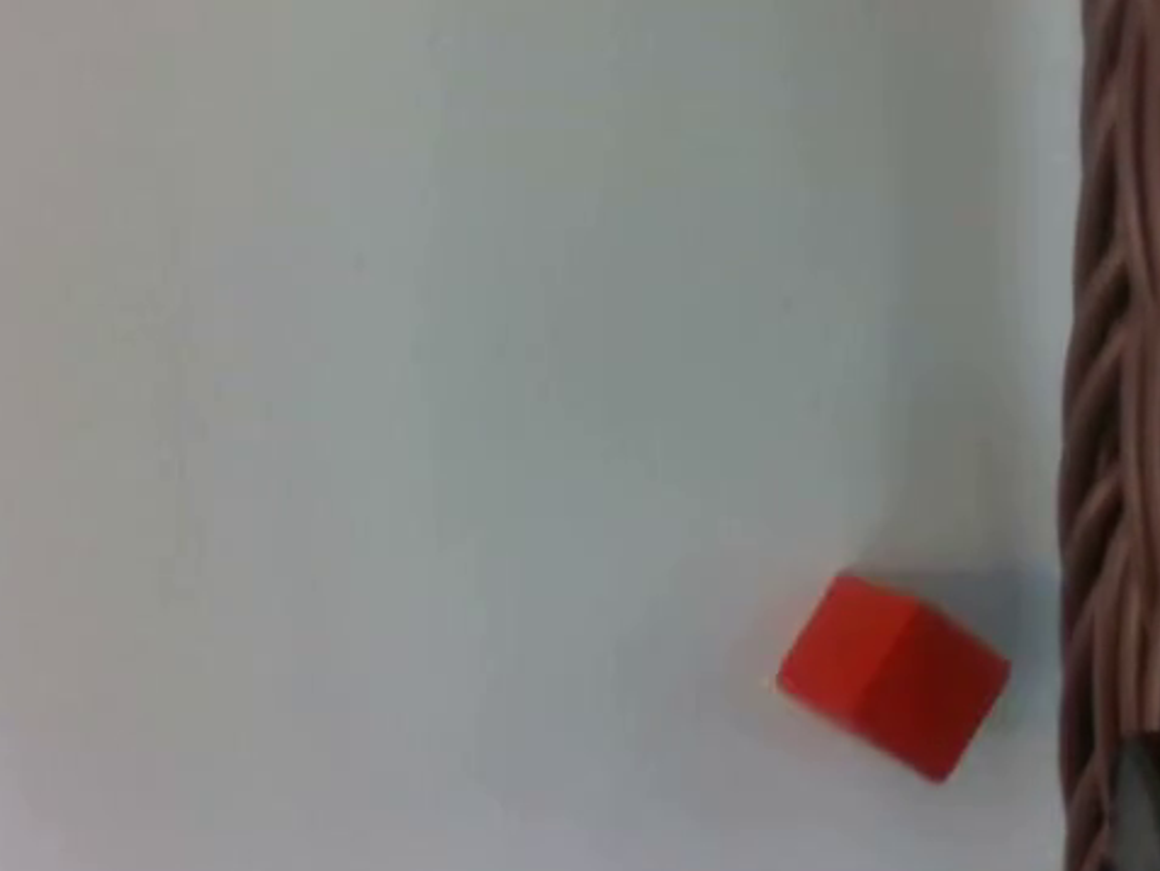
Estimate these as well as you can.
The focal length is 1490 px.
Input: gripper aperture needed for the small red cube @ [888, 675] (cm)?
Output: Roughly 4.2 centimetres
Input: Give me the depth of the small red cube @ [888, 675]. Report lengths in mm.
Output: Roughly 303 millimetres
